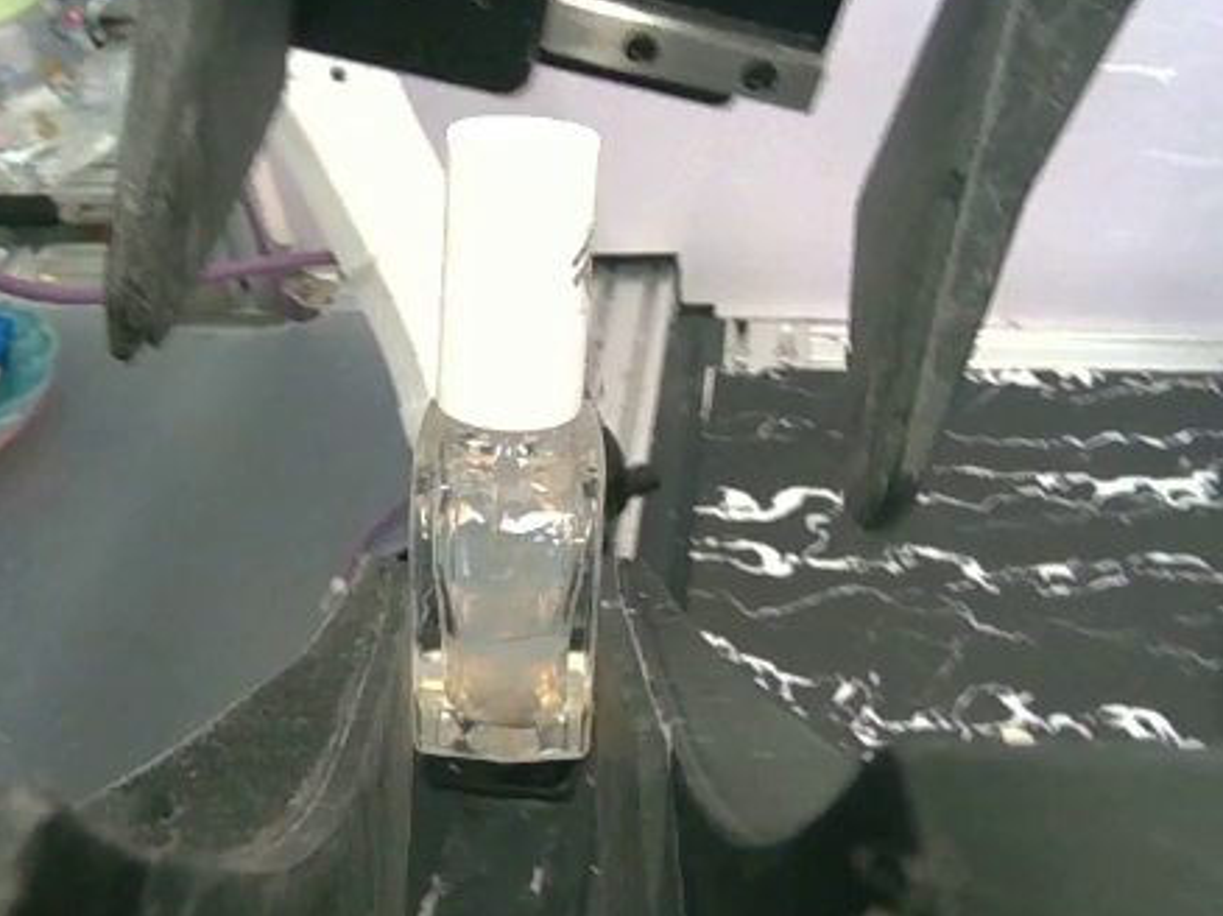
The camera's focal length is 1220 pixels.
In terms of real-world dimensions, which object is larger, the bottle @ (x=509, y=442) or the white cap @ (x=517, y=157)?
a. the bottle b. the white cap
a
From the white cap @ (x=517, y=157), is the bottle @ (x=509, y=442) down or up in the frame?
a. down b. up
a
